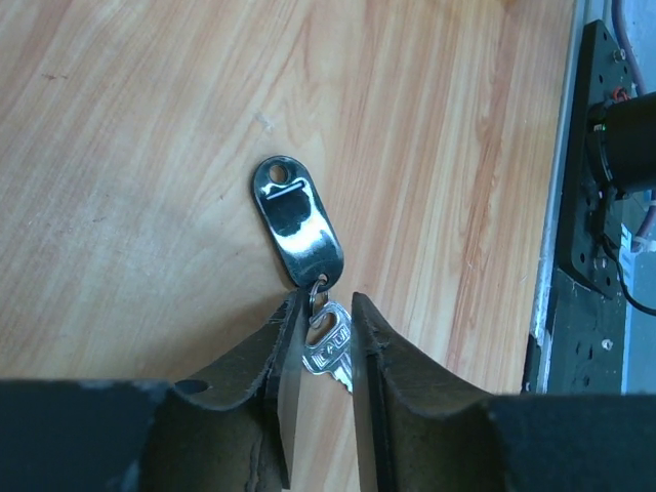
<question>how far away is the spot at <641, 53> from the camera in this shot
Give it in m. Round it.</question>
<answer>0.41 metres</answer>
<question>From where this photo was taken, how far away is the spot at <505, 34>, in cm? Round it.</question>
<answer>26 centimetres</answer>
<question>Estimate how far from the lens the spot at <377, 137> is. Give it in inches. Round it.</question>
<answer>7 inches</answer>
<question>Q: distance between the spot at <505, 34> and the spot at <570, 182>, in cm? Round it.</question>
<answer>10 centimetres</answer>
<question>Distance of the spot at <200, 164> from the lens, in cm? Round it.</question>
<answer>14 centimetres</answer>
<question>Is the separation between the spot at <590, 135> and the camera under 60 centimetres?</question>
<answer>Yep</answer>
